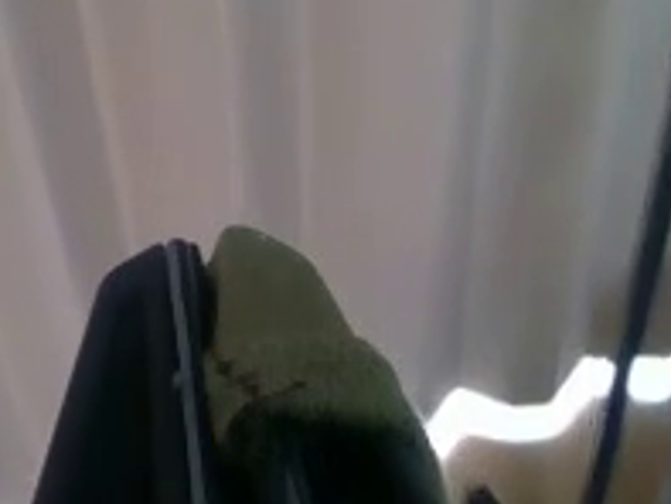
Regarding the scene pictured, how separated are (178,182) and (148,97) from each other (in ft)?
0.327

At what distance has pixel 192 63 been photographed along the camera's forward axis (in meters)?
0.975

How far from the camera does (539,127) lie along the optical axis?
1206mm

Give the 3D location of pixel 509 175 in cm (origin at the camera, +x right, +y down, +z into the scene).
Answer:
(17.4, -7.9, 123.3)

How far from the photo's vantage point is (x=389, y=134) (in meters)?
1.125

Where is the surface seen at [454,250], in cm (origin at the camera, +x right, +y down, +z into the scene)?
(12.2, -0.1, 125.7)

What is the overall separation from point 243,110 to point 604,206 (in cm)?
48.1

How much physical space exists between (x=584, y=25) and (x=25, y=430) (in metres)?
0.701

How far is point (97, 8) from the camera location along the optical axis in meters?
0.922

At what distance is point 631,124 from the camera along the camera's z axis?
4.092 feet

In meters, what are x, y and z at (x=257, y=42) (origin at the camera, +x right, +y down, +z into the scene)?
(-0.072, -0.183, 0.992)

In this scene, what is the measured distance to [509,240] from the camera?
50.89 inches

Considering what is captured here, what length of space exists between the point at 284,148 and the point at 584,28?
0.309 m

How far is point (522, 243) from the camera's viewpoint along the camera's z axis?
130.3 cm

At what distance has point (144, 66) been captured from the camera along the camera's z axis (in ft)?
3.175

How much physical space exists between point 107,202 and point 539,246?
1.690 ft

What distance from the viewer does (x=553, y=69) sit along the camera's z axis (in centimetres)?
116.4
